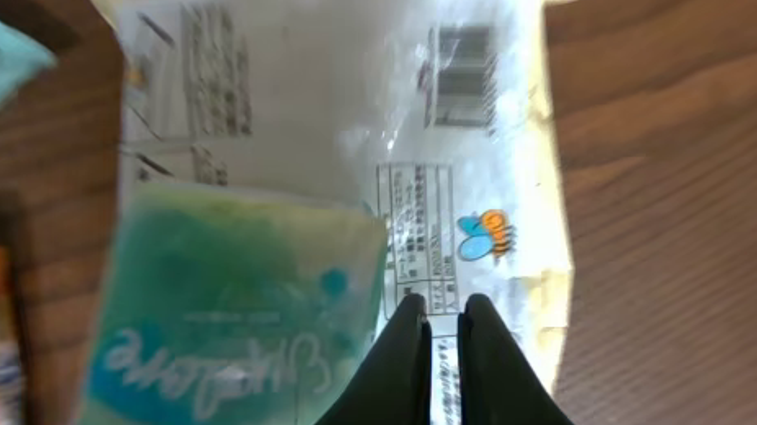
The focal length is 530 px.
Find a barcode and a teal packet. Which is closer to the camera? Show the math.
Barcode: pixel (463, 110), depth ≈ 13.0 cm
Teal packet: pixel (237, 316), depth ≈ 9.8 cm
Depths: 9.8 < 13.0
Closer to the camera: teal packet
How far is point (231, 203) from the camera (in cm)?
10.6
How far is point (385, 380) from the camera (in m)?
0.07
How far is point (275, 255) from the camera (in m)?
0.10
